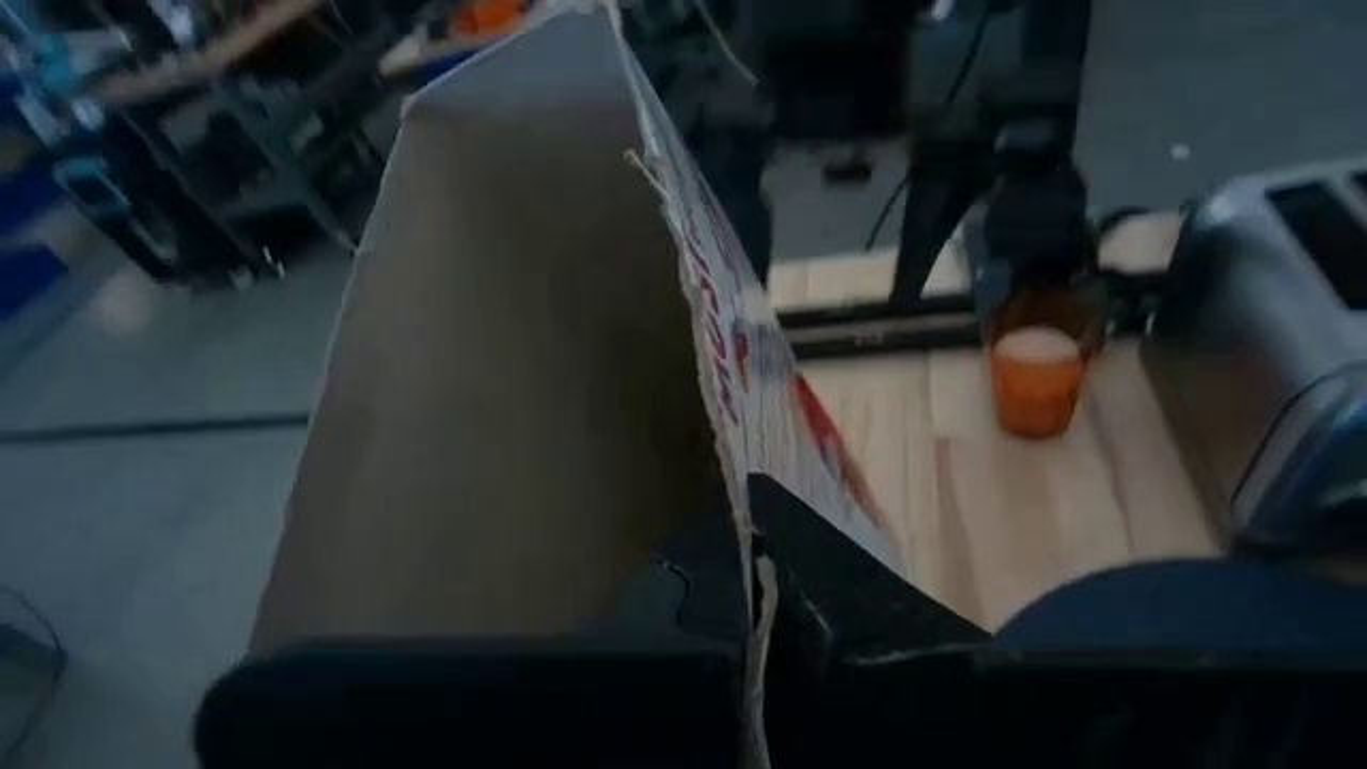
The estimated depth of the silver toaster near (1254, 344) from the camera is 18.2 inches.
